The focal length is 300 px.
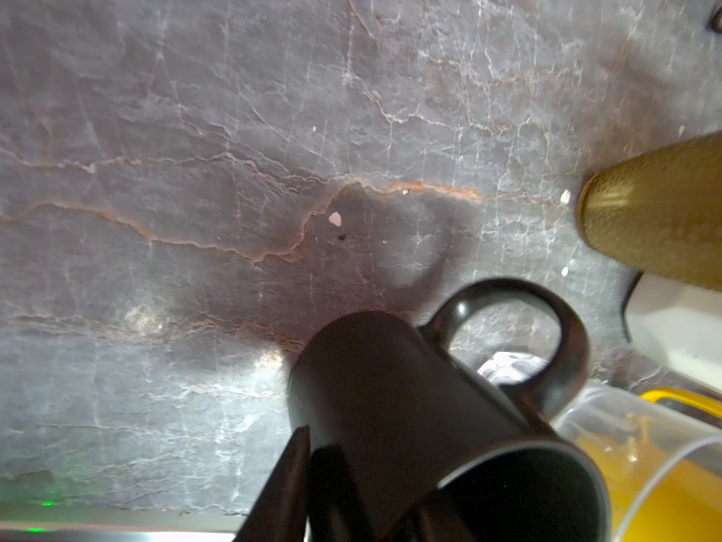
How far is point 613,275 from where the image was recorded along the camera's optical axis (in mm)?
213

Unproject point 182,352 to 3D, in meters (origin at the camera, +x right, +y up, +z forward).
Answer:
(-0.079, -0.034, 0.133)

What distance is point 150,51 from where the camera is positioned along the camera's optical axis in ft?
0.37

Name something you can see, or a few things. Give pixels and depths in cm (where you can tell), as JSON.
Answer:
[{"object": "table", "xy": [158, 188], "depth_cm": 12.0}, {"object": "black mug", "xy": [391, 399]}]

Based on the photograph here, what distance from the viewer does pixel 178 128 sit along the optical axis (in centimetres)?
11.9

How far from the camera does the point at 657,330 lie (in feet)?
0.64

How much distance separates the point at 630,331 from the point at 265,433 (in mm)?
249

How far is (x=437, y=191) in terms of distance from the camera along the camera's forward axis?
0.525 ft

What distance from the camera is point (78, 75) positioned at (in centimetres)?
10.7

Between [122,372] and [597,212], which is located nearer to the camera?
[122,372]

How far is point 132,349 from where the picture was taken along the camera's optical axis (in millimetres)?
127

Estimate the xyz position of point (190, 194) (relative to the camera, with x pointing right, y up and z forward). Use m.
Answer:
(-0.071, 0.029, 0.124)

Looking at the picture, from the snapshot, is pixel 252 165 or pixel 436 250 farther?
pixel 436 250

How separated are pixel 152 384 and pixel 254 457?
6.0cm

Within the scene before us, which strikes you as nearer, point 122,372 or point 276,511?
point 276,511

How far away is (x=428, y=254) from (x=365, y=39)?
0.10 meters

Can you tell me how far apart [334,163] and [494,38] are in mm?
103

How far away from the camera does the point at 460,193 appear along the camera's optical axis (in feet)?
0.54
